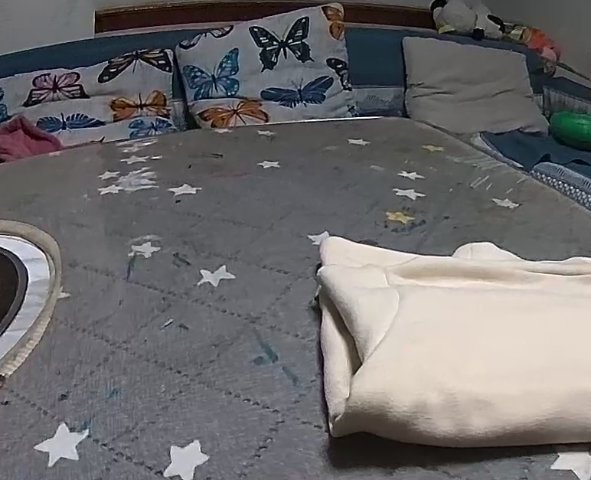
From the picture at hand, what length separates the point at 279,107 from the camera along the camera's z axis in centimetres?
191.8

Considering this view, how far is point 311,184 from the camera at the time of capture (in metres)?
0.50

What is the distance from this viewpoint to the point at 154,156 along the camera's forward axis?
0.58 metres

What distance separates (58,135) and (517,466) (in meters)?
1.65

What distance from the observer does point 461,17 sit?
2264 millimetres

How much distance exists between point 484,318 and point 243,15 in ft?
7.45

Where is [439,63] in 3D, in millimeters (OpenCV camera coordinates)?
(536, -722, 2140)

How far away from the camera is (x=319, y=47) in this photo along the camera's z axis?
1.95 meters

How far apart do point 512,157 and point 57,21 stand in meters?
1.65

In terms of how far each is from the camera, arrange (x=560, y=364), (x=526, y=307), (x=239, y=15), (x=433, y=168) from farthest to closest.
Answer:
(x=239, y=15), (x=433, y=168), (x=526, y=307), (x=560, y=364)

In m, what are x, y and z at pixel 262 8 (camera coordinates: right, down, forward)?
(-0.173, -1.009, 2.317)

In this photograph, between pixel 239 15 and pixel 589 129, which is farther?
pixel 239 15

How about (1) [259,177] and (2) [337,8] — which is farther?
(2) [337,8]

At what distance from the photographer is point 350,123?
2.374 feet

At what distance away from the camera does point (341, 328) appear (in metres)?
0.27

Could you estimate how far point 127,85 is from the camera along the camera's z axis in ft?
5.76

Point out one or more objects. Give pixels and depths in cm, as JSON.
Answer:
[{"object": "grey star-patterned table", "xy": [215, 368], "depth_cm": 26.5}, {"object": "cream garment", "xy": [543, 345], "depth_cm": 24.2}]

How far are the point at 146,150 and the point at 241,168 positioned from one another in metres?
0.13
